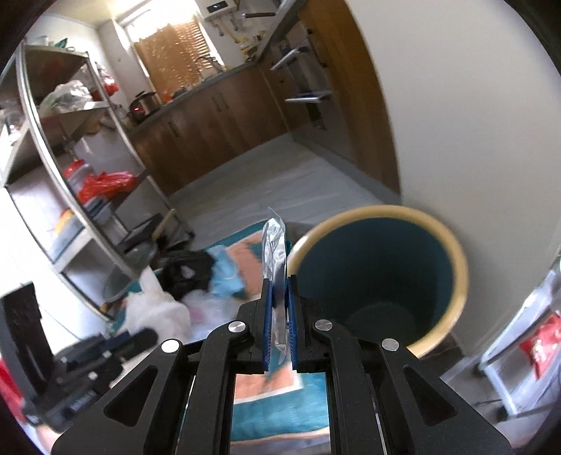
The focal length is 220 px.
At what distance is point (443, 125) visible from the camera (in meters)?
0.177

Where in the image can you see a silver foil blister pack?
(276,252)

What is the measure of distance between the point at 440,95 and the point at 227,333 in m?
0.287

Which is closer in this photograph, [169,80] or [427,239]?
[427,239]

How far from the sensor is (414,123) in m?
0.228

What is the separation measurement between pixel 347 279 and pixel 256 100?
1.575 meters

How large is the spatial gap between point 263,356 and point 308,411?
0.626 feet

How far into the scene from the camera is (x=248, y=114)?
1.507m

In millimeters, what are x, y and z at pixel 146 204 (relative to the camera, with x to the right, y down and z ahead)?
(-973, -193, 1322)

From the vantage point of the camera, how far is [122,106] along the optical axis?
1273 mm

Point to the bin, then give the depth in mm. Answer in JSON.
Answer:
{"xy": [455, 265], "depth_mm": 194}

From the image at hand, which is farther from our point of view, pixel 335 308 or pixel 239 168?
pixel 239 168

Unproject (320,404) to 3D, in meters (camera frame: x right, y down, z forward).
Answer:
(0.045, 0.195, 0.182)

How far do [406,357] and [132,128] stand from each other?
2062 mm

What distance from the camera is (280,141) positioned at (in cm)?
167.3

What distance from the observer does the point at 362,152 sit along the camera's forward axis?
65.9cm

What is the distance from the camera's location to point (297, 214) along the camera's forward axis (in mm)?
889

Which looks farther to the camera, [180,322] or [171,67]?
[171,67]

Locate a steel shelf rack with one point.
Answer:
(42, 168)

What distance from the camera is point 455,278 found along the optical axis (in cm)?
18.6
